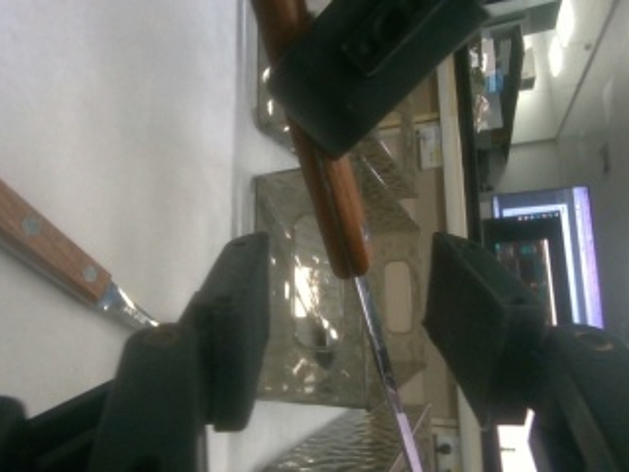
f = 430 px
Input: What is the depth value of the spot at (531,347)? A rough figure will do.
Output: Roughly 70 millimeters
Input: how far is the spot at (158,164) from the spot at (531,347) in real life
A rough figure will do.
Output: Roughly 184 millimeters
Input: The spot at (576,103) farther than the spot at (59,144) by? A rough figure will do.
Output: Roughly 3404 millimeters
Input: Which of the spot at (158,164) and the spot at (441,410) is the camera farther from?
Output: The spot at (441,410)
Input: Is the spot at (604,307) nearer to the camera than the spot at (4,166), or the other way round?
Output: The spot at (4,166)
